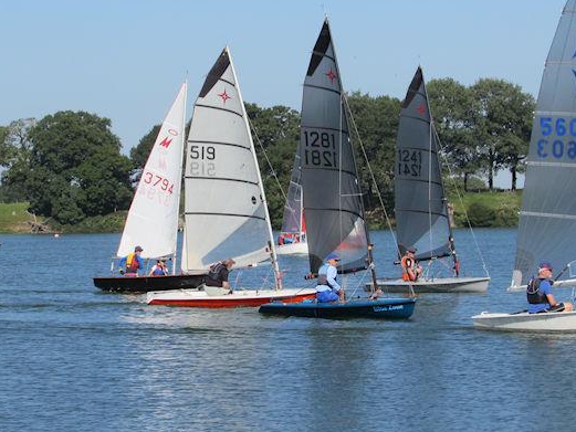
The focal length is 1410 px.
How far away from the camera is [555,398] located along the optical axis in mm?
25551

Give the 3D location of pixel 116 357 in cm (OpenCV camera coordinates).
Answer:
(-391, 323, 3217)

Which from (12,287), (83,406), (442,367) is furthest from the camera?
(12,287)

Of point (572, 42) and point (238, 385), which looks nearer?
point (238, 385)

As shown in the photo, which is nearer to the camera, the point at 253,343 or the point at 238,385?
the point at 238,385

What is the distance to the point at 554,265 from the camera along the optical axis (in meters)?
34.8

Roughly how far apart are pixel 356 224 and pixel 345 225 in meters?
0.33

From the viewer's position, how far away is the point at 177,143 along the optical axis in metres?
50.7

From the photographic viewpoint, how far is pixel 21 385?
91.0 ft

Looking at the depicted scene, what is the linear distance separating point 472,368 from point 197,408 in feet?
24.0

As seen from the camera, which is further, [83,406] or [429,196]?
[429,196]

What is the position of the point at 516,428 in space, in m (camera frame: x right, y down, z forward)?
(3.65, 3.38, 22.64)

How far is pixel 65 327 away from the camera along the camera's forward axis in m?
39.2

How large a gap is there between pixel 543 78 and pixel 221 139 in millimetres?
11762

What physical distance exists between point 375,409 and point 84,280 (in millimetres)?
40102

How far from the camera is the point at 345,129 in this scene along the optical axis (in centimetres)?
3967

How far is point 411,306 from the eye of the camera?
124ft

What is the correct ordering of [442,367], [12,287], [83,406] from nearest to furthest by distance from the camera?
[83,406], [442,367], [12,287]

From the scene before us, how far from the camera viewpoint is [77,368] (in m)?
30.3

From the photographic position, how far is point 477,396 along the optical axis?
85.2 feet

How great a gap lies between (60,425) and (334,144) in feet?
59.7

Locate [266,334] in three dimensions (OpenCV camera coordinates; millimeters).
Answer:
(-535, 3012, 35965)

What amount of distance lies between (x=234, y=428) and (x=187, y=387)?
15.2 ft
